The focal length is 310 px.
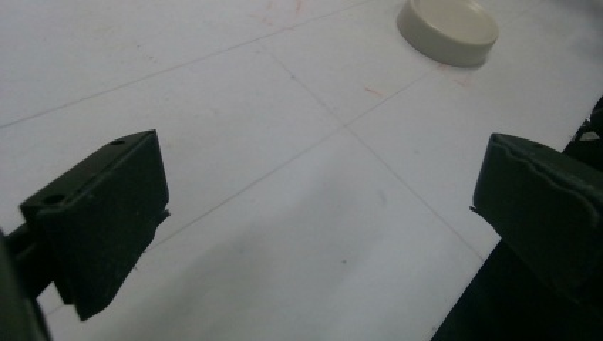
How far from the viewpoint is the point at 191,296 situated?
0.410ft

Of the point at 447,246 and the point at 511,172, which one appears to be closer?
the point at 511,172

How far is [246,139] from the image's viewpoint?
17.1 cm

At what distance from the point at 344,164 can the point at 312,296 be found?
75 millimetres

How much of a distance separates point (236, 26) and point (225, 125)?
0.302 ft

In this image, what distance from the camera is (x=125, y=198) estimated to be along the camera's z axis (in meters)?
0.07

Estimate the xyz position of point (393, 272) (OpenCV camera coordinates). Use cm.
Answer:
(4.4, 4.9, 14.9)

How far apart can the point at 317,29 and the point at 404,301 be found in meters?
0.20

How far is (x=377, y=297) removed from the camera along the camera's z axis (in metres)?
0.14

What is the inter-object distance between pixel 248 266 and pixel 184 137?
77 millimetres

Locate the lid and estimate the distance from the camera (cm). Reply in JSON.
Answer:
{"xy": [448, 30], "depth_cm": 24.3}

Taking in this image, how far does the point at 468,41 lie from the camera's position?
0.792 feet

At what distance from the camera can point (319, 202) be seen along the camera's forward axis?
161 millimetres

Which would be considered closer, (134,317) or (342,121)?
(134,317)

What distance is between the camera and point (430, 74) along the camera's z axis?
0.24m

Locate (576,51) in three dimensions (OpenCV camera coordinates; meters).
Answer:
(0.283, -0.123, 0.316)

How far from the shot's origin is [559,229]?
0.06 metres

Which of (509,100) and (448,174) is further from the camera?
(509,100)
